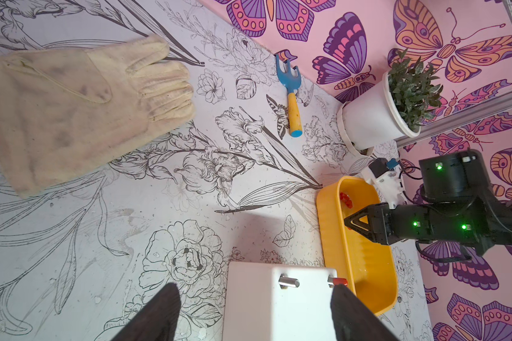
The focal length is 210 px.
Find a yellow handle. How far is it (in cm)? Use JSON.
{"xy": [296, 131], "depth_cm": 44.0}
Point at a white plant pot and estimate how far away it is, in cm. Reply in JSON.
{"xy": [371, 123], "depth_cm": 51.9}
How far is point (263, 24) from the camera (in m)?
0.47
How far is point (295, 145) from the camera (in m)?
0.46
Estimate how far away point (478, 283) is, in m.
0.59
